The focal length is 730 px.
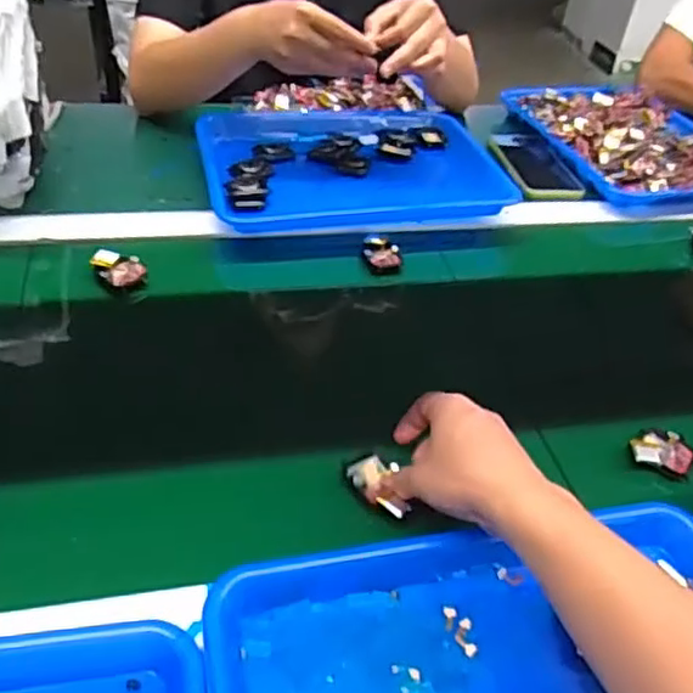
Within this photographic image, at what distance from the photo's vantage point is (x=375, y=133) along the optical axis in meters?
0.894

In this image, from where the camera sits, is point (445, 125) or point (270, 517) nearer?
point (270, 517)

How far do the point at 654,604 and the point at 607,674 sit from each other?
0.044 meters

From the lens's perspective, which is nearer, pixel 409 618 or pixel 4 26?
pixel 409 618

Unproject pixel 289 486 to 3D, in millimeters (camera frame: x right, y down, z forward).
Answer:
(-44, 109, 565)

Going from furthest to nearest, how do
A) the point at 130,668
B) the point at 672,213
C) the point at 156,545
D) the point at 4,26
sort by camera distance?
the point at 672,213
the point at 4,26
the point at 156,545
the point at 130,668

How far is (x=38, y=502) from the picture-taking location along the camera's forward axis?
50.8 cm

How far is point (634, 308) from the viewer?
130.2 centimetres

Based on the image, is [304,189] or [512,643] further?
[304,189]

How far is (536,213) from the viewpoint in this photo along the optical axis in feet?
2.672

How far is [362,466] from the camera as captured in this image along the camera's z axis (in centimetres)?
52.3

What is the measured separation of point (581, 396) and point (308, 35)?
90.4 centimetres

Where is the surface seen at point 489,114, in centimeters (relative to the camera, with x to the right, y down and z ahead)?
(20.6, -33.4, 104.7)

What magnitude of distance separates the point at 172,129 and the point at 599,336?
837 millimetres

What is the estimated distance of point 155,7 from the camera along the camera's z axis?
90.6 cm

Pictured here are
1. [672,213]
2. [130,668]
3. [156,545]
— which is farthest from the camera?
[672,213]

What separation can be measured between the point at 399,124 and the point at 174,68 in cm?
27.0

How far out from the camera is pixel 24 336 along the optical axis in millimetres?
766

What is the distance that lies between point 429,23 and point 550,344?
763mm

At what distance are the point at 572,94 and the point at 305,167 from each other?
0.458 metres

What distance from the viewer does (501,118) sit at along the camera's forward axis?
3.397 ft

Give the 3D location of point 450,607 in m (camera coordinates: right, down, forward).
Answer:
(0.064, 0.161, 0.449)

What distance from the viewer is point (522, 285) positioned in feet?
4.467
